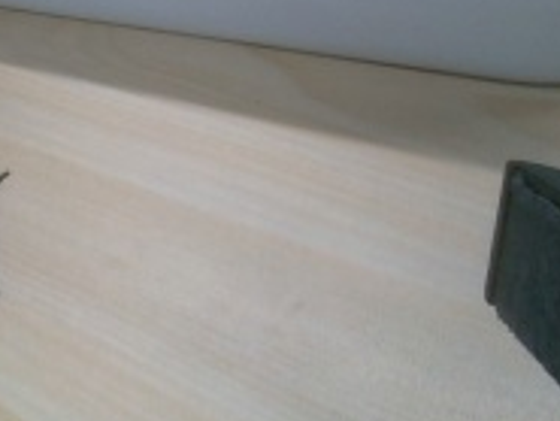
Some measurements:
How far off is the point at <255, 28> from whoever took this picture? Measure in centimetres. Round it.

23 cm from the camera.

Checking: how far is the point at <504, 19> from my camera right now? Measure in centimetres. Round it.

Estimated at 19 cm.

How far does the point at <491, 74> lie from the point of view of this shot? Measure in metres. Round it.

Maybe 0.21 m.

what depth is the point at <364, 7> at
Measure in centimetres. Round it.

Estimated at 20 cm.

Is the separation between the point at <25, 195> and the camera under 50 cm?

yes

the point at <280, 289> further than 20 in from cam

no

